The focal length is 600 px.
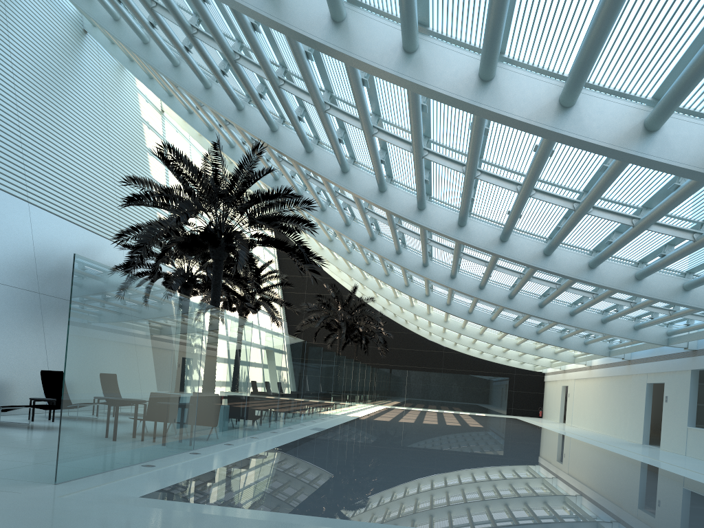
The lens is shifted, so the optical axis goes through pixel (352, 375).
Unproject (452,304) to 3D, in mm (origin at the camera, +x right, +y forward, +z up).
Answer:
(4197, 24979, 2944)

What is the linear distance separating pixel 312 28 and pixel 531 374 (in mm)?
38143

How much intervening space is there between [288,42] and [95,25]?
1523cm

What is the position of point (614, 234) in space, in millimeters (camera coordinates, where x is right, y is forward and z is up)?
(4867, 11123, 2625)

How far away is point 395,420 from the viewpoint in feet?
85.8

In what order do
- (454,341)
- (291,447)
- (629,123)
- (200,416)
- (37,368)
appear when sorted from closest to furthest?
(629,123) → (200,416) → (291,447) → (37,368) → (454,341)

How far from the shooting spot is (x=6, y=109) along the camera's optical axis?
16111mm

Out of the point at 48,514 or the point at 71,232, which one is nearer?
the point at 48,514

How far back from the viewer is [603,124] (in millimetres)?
6673

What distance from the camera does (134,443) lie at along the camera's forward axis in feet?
28.1

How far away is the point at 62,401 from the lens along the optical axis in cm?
684

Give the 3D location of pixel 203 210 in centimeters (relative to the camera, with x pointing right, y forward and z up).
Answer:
(-318, 1287, 354)

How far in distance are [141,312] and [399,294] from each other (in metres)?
23.8

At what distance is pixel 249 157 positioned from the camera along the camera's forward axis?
45.6 ft

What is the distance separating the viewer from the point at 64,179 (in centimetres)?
1837

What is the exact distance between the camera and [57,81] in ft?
61.8

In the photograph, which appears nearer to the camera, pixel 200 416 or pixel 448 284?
pixel 200 416

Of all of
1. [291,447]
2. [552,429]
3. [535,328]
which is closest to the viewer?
[291,447]

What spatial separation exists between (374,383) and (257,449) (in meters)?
30.2

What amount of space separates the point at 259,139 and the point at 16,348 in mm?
8020

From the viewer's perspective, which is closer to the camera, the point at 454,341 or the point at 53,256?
the point at 53,256

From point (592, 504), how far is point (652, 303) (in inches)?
300

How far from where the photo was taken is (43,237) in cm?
1691
